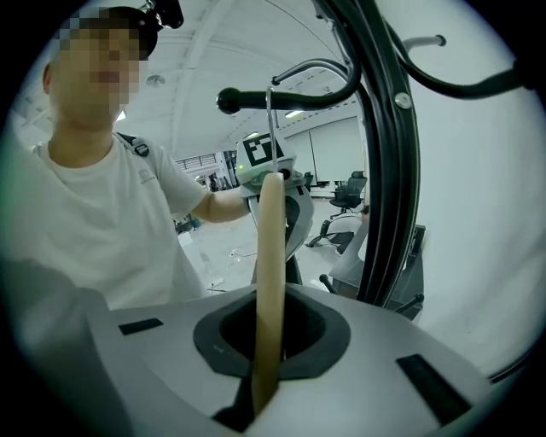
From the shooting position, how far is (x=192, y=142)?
117.57 inches

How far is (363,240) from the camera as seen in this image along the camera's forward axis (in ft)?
2.504

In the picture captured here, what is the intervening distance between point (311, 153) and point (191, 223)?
15.046ft

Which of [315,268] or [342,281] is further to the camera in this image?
[315,268]

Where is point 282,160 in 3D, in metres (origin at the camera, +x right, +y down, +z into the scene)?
(0.013, -0.086, 0.183)

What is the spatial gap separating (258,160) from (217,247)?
2798mm

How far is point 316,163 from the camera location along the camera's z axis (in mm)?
3931

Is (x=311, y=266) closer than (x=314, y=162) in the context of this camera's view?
Yes

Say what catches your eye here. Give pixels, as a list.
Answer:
- hook (269,129)

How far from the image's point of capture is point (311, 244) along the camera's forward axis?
2038 millimetres

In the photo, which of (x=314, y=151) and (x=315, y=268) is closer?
(x=315, y=268)

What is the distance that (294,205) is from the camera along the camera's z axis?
0.635 feet

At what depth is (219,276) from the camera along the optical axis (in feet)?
5.875

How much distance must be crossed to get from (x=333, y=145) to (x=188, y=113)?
3684 millimetres

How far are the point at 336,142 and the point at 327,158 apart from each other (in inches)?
21.39

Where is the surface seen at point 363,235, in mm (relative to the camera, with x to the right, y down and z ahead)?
(637, 119, 815)

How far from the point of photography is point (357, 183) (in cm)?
231.0

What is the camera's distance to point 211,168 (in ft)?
14.506
